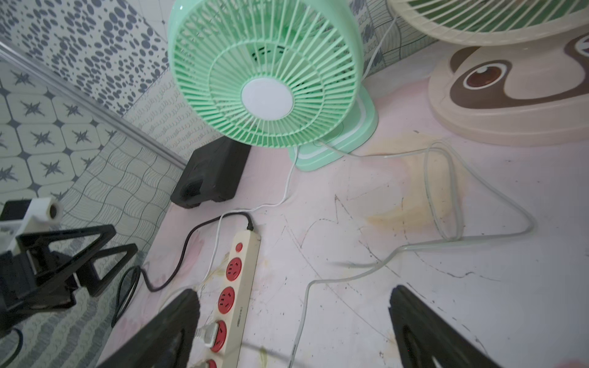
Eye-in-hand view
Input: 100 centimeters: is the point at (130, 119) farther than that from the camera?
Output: no
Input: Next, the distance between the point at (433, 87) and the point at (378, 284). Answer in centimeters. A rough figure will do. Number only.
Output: 28
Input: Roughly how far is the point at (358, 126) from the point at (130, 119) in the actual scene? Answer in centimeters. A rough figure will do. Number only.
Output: 80
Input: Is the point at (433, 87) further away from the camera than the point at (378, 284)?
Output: yes
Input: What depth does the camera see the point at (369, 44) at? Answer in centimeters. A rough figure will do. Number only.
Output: 43
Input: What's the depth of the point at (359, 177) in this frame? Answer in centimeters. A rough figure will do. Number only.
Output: 34
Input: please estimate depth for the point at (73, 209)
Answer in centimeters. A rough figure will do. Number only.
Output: 61
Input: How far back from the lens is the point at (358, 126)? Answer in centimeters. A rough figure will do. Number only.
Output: 37
